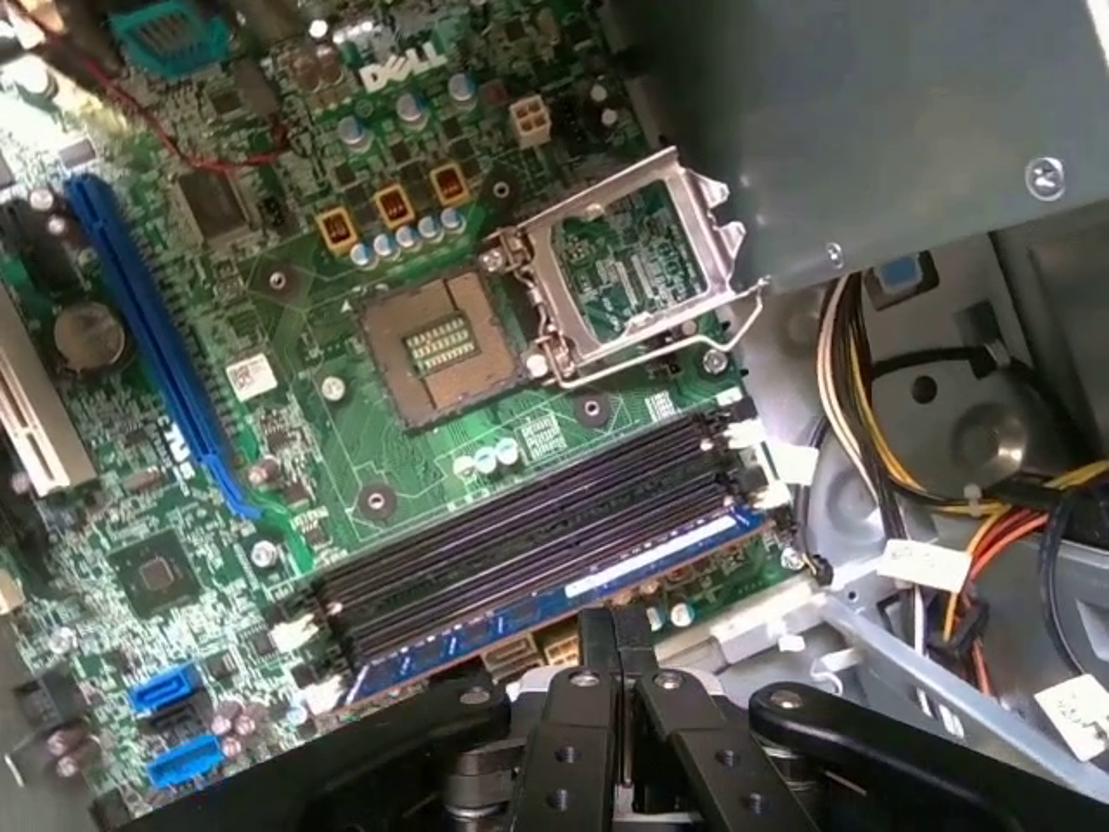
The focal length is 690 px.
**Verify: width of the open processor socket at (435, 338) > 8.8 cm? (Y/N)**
N

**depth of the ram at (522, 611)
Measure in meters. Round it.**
Somewhere near 0.21 m.

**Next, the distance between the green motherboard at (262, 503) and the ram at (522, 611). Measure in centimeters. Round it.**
Somewhere around 9 cm.

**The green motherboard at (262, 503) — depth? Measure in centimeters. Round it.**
It's 22 cm away.

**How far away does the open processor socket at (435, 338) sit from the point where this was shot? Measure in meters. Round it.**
Maybe 0.22 m.

